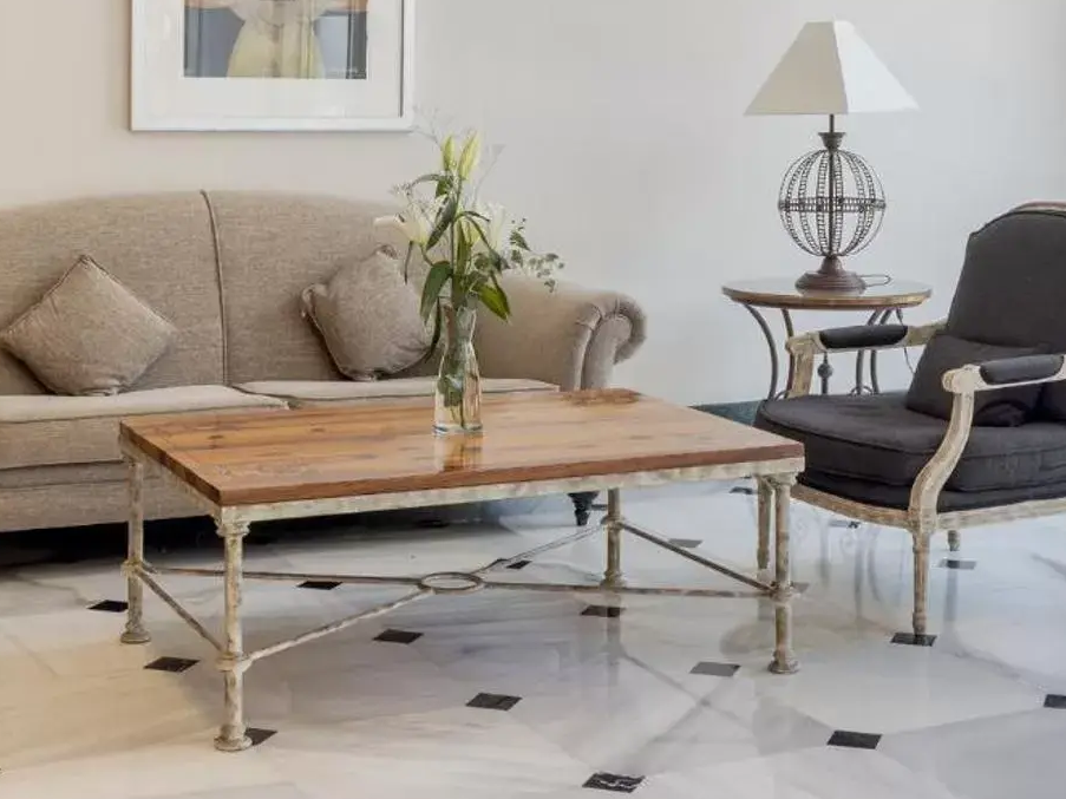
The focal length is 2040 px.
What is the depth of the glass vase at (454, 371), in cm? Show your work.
Edges: (458, 307), (458, 435)
True size ≈ 29.9 cm
Size in the image = 435 - 307 = 128 px
Distance = focal length × true size / size in the image = 2040 × 29.9 / 128 = 476.5 cm
